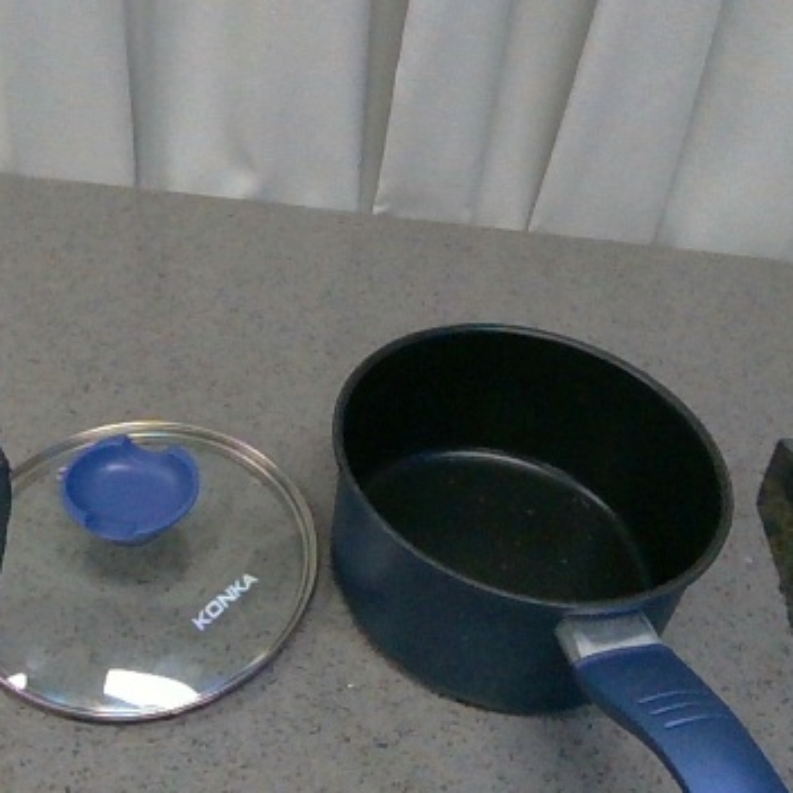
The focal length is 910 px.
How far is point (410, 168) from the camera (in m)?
0.69
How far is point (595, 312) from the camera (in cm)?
63.2
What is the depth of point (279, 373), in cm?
55.5
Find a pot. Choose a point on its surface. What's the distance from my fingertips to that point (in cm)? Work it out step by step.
Where the fingertips would meet: pixel (386, 465), depth: about 10.2 cm
Pot: pixel (534, 500), depth: about 46.9 cm
Forward = object depth - fingertip depth = 46.9 - 10.2 = 36.7 cm
Right of the fingertips: about 11.4 cm
Down from the fingertips: about 8.5 cm
Total distance = sqrt(forward^2 + right^2 + down^2) = sqrt(36.7^2 + 11.4^2 + 8.5^2) = 39.4 cm
